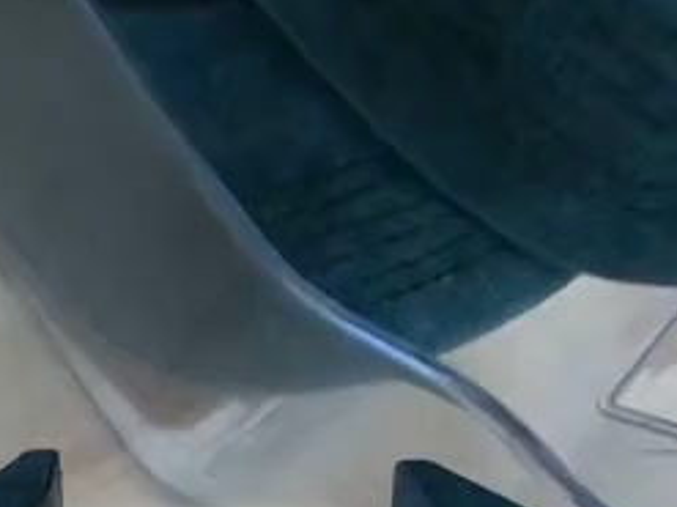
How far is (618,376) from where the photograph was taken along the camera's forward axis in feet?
0.958

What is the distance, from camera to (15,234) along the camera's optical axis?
0.181m

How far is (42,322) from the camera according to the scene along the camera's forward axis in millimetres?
179

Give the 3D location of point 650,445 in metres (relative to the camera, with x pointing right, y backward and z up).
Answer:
(0.094, -0.292, -0.060)

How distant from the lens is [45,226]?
0.181m

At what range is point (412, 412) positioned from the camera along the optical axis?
23.4 centimetres

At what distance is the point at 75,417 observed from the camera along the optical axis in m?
0.177

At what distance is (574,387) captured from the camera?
10.93 inches

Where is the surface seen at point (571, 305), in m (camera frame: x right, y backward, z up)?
(0.069, -0.288, -0.017)

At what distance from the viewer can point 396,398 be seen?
0.232 metres

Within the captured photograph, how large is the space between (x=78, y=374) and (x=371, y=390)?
0.079 m

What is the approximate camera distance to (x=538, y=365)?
27.0cm

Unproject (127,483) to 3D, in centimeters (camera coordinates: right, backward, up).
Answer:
(-4.4, -18.0, -4.8)

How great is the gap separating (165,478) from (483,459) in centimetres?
9.6
